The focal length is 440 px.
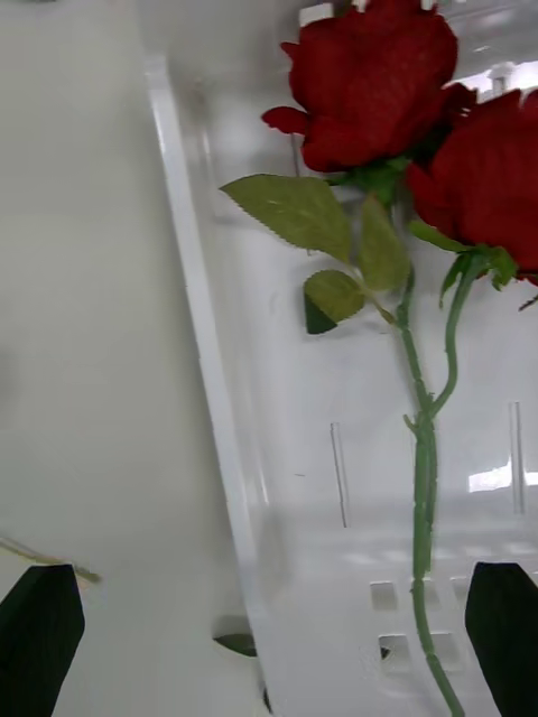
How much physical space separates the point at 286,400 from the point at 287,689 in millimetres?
155

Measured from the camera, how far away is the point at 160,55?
212mm

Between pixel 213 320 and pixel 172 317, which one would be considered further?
pixel 172 317

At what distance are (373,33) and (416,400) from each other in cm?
18.5

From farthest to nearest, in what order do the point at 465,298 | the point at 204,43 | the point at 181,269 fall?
the point at 181,269 > the point at 465,298 > the point at 204,43

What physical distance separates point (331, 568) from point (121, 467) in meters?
0.160

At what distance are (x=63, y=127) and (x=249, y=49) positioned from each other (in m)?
0.126

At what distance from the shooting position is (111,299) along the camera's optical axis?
0.937 ft

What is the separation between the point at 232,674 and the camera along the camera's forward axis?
340mm

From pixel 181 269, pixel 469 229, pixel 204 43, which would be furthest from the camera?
pixel 181 269

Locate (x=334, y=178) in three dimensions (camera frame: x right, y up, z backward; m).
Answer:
(0.037, 0.096, -0.231)

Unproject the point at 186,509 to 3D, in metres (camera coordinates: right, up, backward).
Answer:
(-0.055, -0.106, -0.312)

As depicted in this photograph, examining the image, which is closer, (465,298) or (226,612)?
(465,298)

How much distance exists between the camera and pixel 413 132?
19.0 centimetres

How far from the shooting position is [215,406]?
0.816 ft

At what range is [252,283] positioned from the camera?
0.260 m

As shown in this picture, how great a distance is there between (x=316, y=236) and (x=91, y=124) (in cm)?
15.6

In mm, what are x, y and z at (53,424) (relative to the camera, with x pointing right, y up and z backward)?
(-149, -45, -311)

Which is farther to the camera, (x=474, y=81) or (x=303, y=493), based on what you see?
(x=303, y=493)

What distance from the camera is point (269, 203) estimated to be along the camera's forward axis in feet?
0.748

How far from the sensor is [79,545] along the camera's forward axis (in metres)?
0.330

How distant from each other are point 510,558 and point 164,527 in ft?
0.759

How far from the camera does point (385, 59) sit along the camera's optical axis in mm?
175
